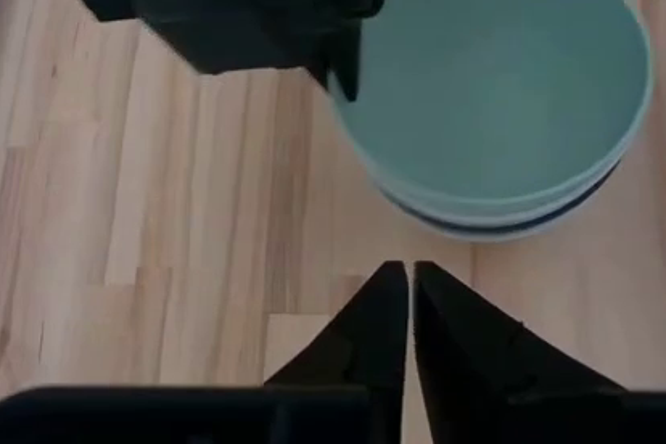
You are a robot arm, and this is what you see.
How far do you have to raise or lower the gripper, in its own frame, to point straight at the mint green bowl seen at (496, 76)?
Should be 2.2 centimeters up.
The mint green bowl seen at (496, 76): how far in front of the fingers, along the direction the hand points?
Around 19.8 centimeters to go.
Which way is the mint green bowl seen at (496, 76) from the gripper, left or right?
It's right for the mint green bowl seen at (496, 76).
